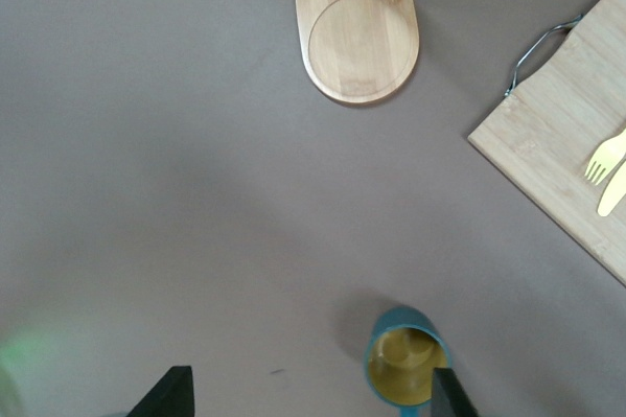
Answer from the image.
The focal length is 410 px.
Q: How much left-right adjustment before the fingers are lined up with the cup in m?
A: Right by 0.089 meters.
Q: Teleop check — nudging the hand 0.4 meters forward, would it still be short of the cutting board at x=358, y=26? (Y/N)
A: N.
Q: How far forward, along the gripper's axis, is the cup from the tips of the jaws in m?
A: 0.306 meters.
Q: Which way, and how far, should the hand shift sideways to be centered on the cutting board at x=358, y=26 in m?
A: Right by 0.035 meters.
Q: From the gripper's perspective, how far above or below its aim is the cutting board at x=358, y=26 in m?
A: Up by 0.282 meters.
